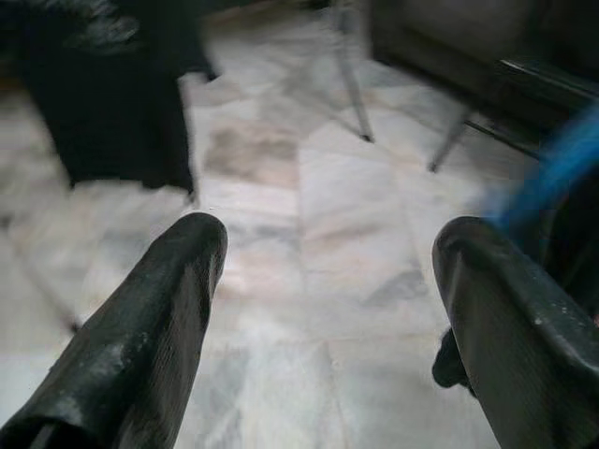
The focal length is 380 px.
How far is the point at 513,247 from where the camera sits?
8.0 cm

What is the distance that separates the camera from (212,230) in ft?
0.309

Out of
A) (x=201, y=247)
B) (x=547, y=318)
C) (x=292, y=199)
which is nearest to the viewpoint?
(x=547, y=318)

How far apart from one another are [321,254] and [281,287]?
14.5 centimetres

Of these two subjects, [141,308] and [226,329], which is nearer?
[141,308]

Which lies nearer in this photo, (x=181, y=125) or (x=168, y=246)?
(x=168, y=246)

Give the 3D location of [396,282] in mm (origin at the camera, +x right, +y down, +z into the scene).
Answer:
(242, 140, 957)

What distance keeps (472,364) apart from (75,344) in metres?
0.077

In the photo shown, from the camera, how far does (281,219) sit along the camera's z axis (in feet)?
3.452

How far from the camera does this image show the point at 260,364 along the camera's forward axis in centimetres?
80.8

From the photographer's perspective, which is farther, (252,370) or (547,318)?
(252,370)

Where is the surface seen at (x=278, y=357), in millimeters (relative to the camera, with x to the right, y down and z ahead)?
(-49, 282, 819)

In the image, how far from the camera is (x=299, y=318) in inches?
34.47

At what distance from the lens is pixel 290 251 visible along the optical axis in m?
0.987

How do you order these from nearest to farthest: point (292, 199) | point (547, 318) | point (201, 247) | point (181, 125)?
point (547, 318) < point (201, 247) < point (181, 125) < point (292, 199)

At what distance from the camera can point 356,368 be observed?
2.714 feet

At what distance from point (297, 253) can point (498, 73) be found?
694 mm

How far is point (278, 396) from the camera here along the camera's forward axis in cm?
77.8

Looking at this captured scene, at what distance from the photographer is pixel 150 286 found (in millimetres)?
65

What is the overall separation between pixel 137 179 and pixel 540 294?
931 millimetres

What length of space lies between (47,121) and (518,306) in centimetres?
93.2

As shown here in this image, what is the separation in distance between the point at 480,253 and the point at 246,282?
2.840 feet

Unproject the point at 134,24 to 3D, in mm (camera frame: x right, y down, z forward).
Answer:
(-267, -327, 598)
